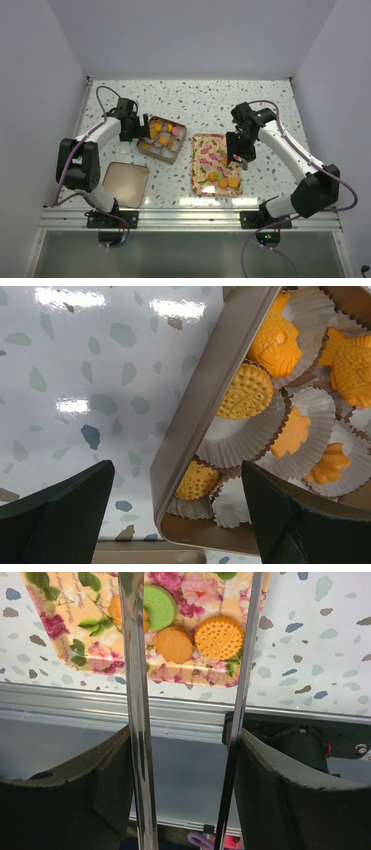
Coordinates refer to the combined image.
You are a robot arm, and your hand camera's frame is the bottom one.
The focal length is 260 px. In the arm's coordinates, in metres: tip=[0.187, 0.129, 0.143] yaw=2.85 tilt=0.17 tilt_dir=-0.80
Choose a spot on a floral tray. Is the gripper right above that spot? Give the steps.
Floral tray: at (56, 596)
Where the gripper would land: (204, 620)
Gap right in the picture: about -0.148 m
Gap up in the picture: about 0.010 m
Picture right, in the arm's axes = (cos(yaw), sin(yaw)) = (cos(2.85), sin(2.85)) = (-0.958, 0.287)
Picture up, in the arm's axes = (-sin(yaw), cos(yaw)) = (-0.287, -0.958)
Move = gap right * picture right + gap up * picture up = -0.148 * (-0.958, 0.287) + 0.010 * (-0.287, -0.958) = (0.139, -0.052) m
Goal = tip + move = (0.187, 0.129) + (0.139, -0.052) = (0.326, 0.077) m
Distance to move = sqrt(0.139^2 + (-0.052)^2) = 0.148 m
Lined up (within 0.02 m)? 0.148 >= 0.02, so no
